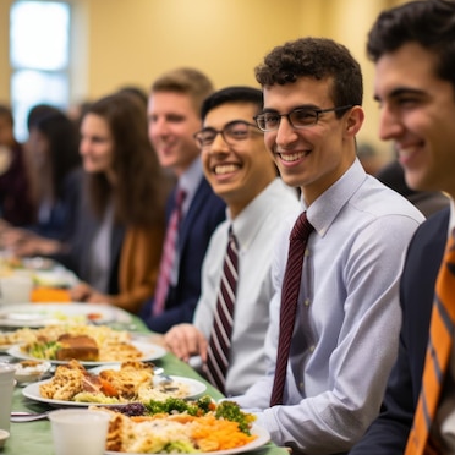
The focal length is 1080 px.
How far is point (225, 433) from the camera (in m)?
1.839
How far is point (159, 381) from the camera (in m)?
2.348
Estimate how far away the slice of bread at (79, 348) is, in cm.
270.9
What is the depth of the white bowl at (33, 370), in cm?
248.0
